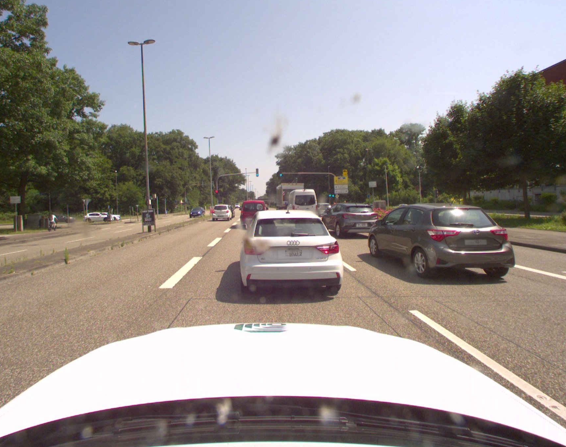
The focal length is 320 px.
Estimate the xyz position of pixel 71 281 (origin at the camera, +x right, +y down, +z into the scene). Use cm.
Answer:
(-434, 118, 627)

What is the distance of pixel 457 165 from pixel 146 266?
71.5ft

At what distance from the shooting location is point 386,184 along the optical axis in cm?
4724

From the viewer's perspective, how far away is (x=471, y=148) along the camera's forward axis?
1842 cm

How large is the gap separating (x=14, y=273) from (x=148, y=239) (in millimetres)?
7739

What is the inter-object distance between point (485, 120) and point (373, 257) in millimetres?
14830

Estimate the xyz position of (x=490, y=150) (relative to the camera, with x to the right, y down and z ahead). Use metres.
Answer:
(11.17, -4.00, 18.30)

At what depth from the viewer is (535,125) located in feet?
55.2

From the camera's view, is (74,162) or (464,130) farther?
(74,162)

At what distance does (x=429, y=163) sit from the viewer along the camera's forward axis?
81.6 ft

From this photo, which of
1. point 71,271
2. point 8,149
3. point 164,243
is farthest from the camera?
point 8,149

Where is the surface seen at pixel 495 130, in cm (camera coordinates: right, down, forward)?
(1129, -497, 1796)

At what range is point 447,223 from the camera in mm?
6587

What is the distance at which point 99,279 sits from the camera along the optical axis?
6462 mm

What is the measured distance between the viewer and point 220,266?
25.5 ft

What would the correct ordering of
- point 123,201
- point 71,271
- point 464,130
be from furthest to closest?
point 123,201, point 464,130, point 71,271

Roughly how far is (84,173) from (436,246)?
3481cm

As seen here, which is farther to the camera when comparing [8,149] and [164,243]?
[8,149]

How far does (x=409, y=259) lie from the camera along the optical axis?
735 cm

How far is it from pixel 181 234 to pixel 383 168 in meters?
37.2

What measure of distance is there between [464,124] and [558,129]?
24.0 ft

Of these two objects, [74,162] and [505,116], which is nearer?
[505,116]

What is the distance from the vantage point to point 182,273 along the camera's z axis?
705 cm
